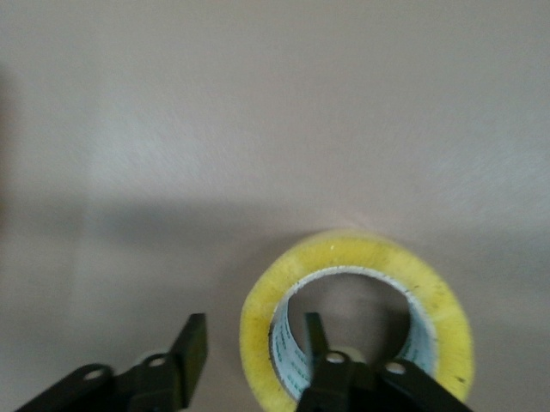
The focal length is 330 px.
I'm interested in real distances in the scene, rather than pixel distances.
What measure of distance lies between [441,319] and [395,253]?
0.121 ft

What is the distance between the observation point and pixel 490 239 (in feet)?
0.62

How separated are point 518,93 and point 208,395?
27.2cm

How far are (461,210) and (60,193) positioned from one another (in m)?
0.28

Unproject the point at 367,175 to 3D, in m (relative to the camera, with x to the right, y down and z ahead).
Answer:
(0.056, -0.020, 0.207)

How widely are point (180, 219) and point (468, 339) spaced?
0.18 m

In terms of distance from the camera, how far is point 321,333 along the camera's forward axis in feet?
0.45

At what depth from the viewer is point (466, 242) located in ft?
0.64

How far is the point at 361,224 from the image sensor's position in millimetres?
208

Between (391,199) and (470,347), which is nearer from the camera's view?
(470,347)

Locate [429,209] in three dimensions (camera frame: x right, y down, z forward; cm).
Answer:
(9.2, 0.1, 20.0)

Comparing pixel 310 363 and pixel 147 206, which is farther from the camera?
pixel 147 206

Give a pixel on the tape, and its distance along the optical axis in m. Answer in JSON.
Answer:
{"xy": [258, 330], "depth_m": 0.174}

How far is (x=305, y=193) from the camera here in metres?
0.21

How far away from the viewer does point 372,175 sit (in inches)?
8.13

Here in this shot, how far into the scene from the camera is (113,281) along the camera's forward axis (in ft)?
0.79

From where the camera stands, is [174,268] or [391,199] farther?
[174,268]

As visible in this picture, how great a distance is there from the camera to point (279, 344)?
188 mm
